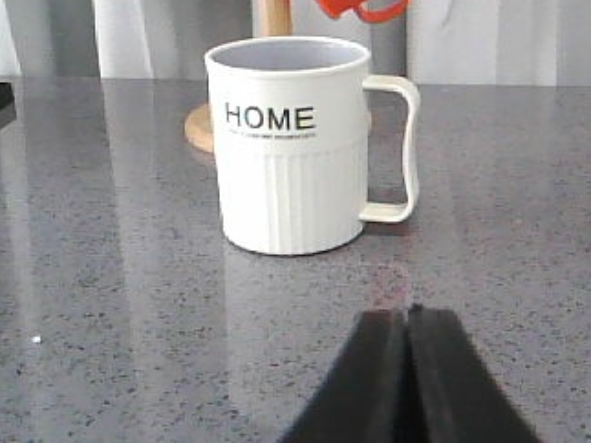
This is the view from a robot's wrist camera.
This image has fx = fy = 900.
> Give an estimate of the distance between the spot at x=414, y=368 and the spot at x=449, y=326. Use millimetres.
13 millimeters
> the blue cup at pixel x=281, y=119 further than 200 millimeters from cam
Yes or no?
I'd need a view that shows the blue cup, and this one doesn't.
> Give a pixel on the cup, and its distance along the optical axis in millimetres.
x=293, y=147, 430 millimeters
